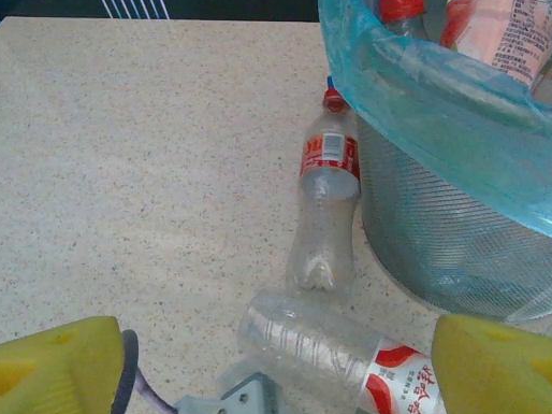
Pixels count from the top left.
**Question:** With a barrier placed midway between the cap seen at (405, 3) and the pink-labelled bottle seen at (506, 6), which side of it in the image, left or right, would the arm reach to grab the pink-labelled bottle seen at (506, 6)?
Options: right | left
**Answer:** right

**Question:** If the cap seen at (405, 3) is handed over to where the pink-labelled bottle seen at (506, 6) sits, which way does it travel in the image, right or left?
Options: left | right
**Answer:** right

